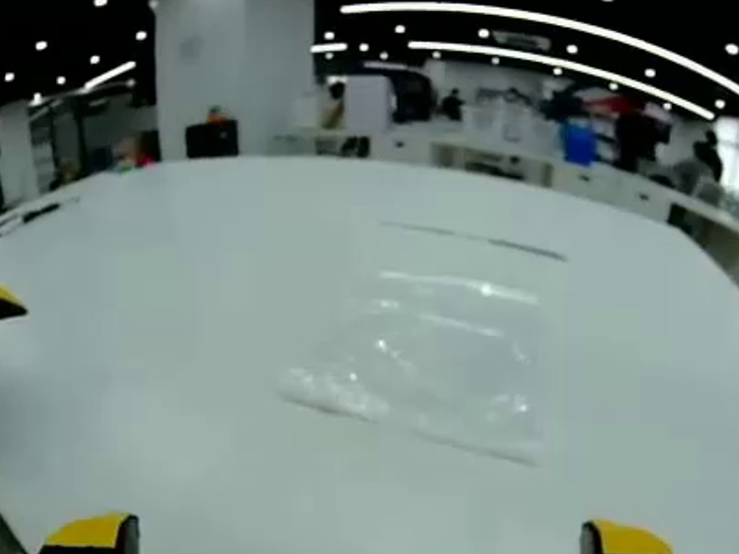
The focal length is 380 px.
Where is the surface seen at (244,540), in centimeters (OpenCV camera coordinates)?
(-6.0, 12.5, 14.6)

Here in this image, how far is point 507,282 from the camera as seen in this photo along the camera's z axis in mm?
421

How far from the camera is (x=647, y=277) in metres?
0.490

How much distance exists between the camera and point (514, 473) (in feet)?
0.622

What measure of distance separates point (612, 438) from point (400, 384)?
0.160 m

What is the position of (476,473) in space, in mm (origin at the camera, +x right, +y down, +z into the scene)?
(62, 109, 191)

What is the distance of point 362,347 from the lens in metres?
0.297

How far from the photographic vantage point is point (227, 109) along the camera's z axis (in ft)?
7.871

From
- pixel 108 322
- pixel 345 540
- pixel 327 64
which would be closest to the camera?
pixel 345 540

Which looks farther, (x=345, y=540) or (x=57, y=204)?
(x=57, y=204)

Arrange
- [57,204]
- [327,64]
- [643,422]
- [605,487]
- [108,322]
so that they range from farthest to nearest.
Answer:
[327,64]
[57,204]
[108,322]
[643,422]
[605,487]

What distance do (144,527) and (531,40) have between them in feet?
19.862

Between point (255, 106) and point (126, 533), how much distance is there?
113.01 inches

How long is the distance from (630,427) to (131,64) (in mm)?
5503

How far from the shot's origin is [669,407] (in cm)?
23.5

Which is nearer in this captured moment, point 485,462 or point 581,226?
point 485,462

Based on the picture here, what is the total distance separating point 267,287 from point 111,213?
0.573m

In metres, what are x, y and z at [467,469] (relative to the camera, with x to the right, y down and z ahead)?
(0.057, 0.107, 0.193)

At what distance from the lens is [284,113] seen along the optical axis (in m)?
2.761

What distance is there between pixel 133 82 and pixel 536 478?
540.8cm

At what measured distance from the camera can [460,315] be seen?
1.142ft

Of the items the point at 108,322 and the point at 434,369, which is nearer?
the point at 434,369

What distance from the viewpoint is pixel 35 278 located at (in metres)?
0.410
